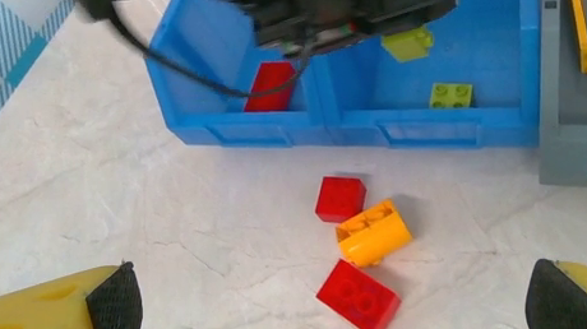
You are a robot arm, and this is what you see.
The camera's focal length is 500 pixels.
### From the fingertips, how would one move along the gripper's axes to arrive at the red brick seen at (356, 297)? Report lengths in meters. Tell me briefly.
Approximately 0.019 m to the right, 0.194 m down and 0.175 m forward.

